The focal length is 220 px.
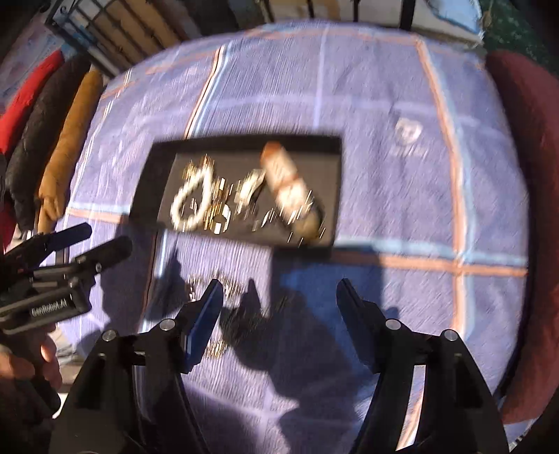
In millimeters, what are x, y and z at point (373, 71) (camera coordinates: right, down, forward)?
(120, -197, 200)

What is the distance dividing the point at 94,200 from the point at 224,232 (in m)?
0.27

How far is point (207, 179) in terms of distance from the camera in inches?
8.22

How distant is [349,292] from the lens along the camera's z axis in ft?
0.33

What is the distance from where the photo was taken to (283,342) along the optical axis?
6.49 inches

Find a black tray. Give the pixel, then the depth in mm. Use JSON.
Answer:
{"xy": [154, 182], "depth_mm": 211}

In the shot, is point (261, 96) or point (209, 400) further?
point (261, 96)

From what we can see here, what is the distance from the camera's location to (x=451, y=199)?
152 mm

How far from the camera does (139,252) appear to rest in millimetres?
217

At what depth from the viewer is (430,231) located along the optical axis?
0.15m

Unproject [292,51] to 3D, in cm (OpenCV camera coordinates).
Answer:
(2.0, -25.1, 23.3)

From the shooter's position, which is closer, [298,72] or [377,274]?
[377,274]

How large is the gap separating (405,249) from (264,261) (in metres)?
0.12

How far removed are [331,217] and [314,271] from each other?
0.05m

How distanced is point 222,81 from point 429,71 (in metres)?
0.29

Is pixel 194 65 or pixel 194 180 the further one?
pixel 194 65

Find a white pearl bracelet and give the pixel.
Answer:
[190,204]

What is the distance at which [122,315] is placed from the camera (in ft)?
0.66

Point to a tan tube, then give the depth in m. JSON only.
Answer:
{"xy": [286, 182], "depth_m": 0.136}

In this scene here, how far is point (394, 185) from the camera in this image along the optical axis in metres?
0.17
